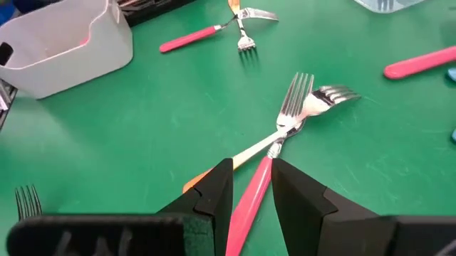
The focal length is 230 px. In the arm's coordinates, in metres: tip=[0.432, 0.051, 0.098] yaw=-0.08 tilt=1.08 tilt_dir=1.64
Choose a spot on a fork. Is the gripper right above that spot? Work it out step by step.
Fork: pixel (243, 216)
Where the gripper would land: (277, 230)
Error right in the picture ≈ -0.025 m
Error up in the picture ≈ 0.010 m
Picture right, in the arm's axes = (cos(yaw), sin(yaw)) = (cos(-0.08), sin(-0.08)) = (0.997, -0.080)
Picture up, in the arm's axes = (-sin(yaw), cos(yaw)) = (0.080, 0.997)
Move = error right × picture right + error up × picture up = -0.025 × (0.997, -0.080) + 0.010 × (0.080, 0.997) = (-0.024, 0.012) m
Target = tip + move = (0.432, 0.051) + (-0.024, 0.012) = (0.408, 0.063) m
Length of the move = √((-0.024)² + 0.012²) = 0.027 m
Lined up (within 0.02 m)? 0.027 ≥ 0.02, so no
